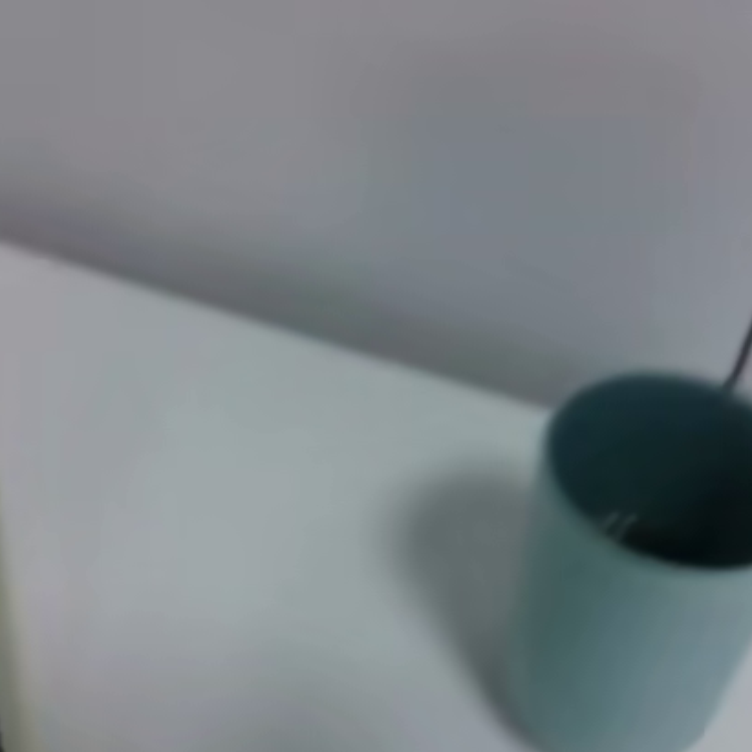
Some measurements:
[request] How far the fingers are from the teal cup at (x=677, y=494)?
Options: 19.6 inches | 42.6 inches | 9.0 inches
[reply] 9.0 inches
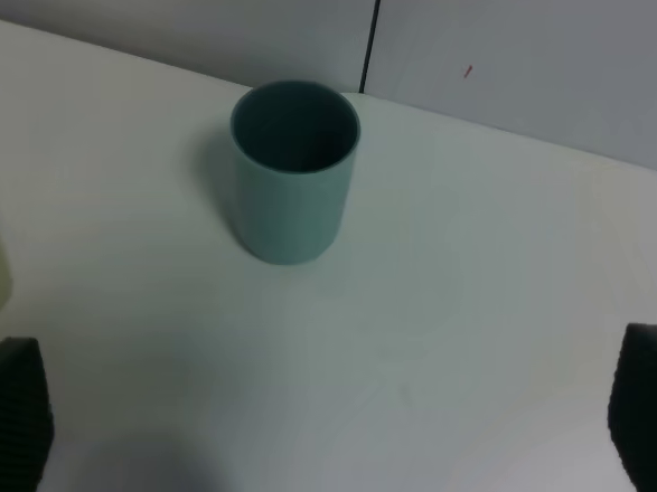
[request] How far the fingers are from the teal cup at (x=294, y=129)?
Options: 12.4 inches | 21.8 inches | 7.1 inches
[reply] 12.4 inches
